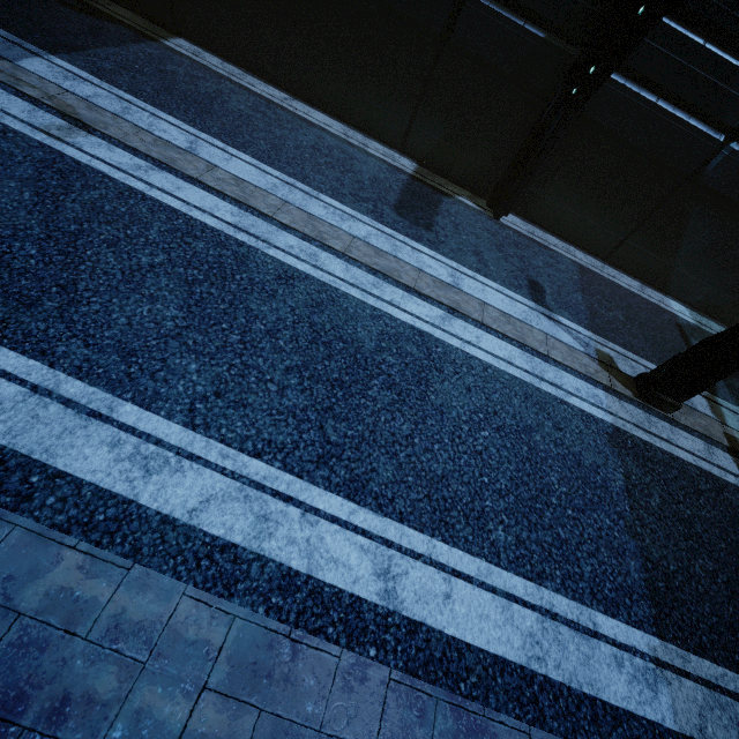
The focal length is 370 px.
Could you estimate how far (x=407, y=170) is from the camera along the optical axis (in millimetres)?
8742

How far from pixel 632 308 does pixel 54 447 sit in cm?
1043

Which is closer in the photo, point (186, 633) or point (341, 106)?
point (186, 633)

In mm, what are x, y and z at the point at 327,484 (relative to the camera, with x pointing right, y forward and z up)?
(-405, 3547, -1103)

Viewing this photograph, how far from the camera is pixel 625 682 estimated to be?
11.2 ft

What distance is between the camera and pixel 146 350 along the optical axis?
371cm

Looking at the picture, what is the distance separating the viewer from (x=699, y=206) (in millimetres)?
8336

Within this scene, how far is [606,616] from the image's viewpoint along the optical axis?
3.75 meters

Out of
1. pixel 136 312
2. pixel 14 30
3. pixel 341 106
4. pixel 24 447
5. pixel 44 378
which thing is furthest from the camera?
pixel 341 106

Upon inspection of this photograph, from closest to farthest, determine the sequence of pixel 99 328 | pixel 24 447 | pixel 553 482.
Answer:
pixel 24 447, pixel 99 328, pixel 553 482

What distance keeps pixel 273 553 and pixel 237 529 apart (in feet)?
1.17

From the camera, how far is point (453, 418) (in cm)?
461

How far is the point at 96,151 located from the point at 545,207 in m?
9.22

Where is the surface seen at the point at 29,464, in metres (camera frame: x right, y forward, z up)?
(-2.60, 2.82, -0.73)

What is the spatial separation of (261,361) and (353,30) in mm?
8107

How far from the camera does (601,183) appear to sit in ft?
28.0

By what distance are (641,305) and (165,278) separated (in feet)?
32.8

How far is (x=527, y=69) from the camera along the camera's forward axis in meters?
7.39

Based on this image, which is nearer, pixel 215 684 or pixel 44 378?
pixel 215 684

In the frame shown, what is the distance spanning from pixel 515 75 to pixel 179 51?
289 inches

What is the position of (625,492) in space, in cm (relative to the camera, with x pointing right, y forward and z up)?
(339, 489, -163)

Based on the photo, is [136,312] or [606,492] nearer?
[136,312]

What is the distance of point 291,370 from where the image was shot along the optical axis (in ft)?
13.7
